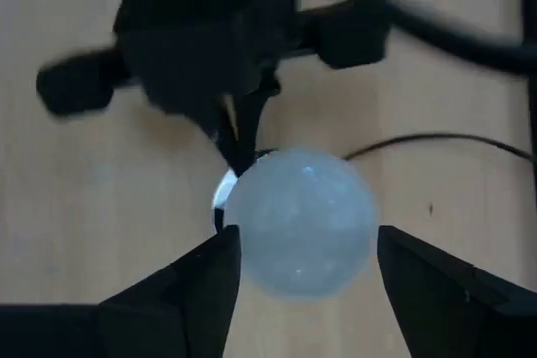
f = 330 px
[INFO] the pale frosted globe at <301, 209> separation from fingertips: 0.01 metres
